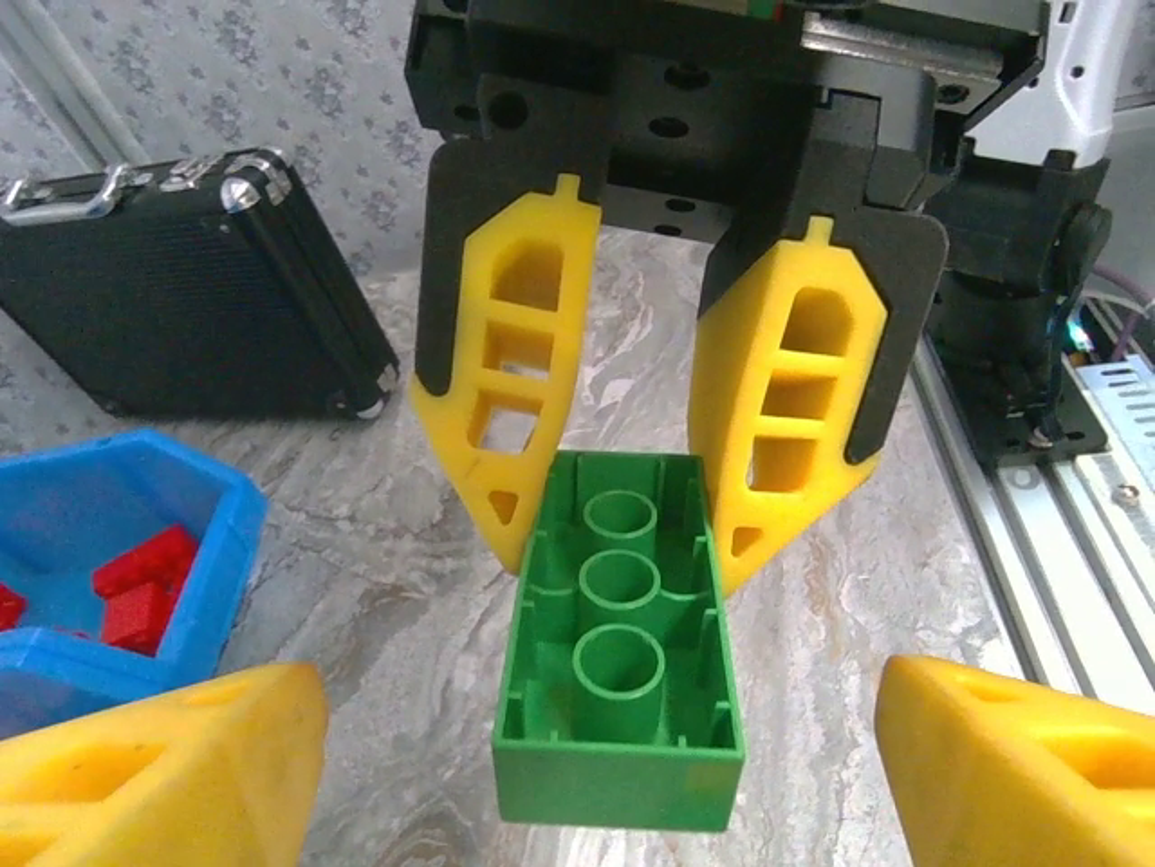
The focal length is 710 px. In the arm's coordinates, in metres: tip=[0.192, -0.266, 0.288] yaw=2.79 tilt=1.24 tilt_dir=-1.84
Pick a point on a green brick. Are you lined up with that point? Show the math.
Green brick: pixel (668, 732)
Where the gripper would land if lowered straight down: (602, 711)
Gap right in the image ≈ 0.007 m
Gap up in the image ≈ 0.001 m
Image right, in the arm's axes = (cos(yaw), sin(yaw)) = (cos(2.79), sin(2.79)) = (-0.939, 0.344)
Image up, in the arm's axes = (-sin(yaw), cos(yaw)) = (-0.344, -0.939)
Move = gap right × image right + gap up × image up = 0.007 × (-0.939, 0.344) + 0.001 × (-0.344, -0.939) = (-0.007, 0.001) m
New position = tip + move = (0.192, -0.266) + (-0.007, 0.001) = (0.185, -0.265) m
Distance to move = √((-0.007)² + 0.001²) = 0.007 m
Lined up (within 0.02 m)? 0.007 < 0.02, so yes
